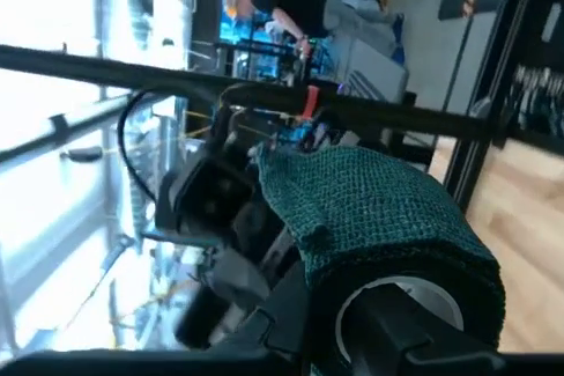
* **alignment offset from the gripper axis to the green bandage roll near (387, 226):** 0 inches right, 1 inch up
* **the white core near (439, 303) left or right of hand:** right
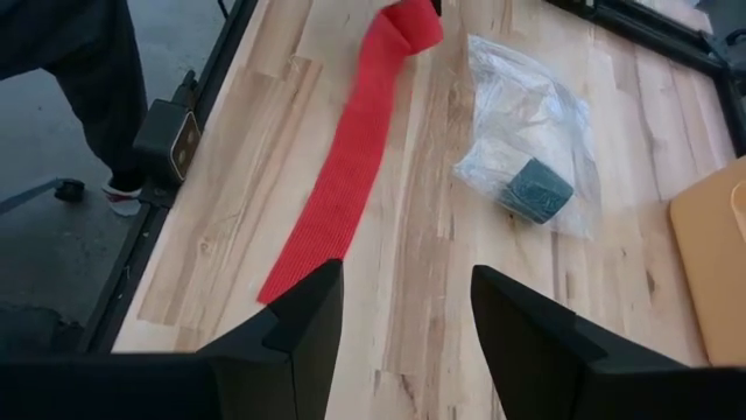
* **the dark roll left or right of hand:** right
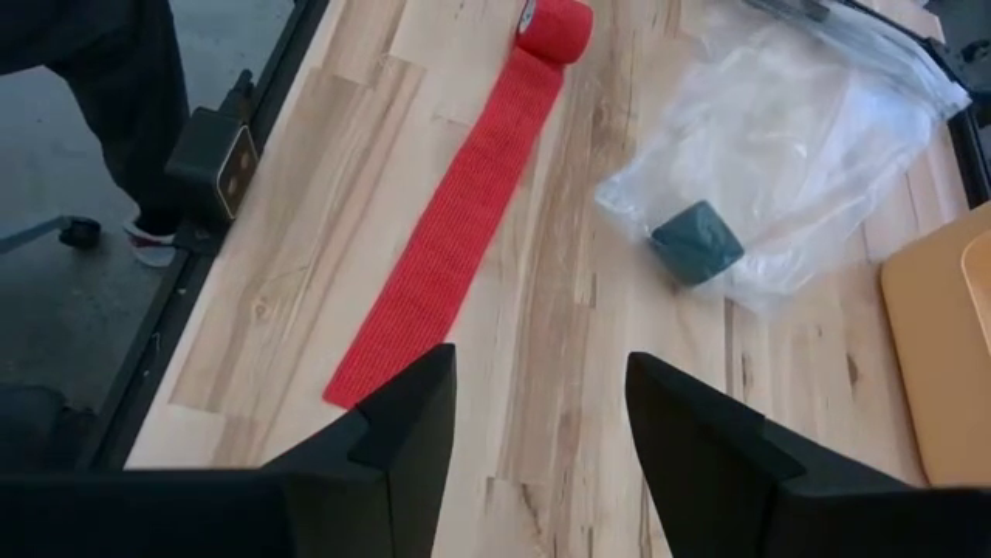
* **the bandage left or right of hand:** left
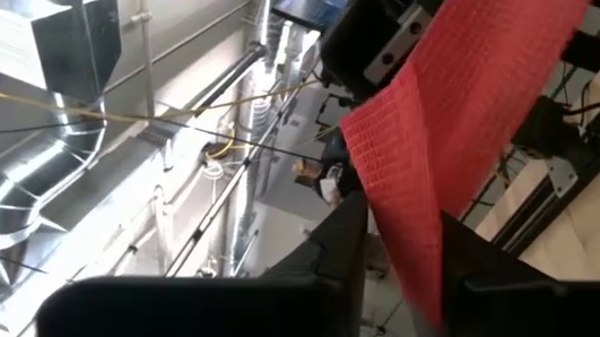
* **the strip near (483, 69) left or right of hand:** right
